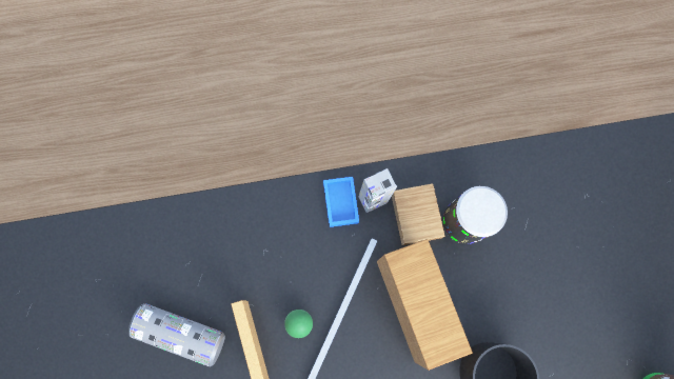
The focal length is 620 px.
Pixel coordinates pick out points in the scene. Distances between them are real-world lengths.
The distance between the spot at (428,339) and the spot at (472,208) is 196 mm.
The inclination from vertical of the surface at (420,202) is 90 deg.
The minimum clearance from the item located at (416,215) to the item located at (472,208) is 7 mm.
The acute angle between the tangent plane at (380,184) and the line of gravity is 90 deg.
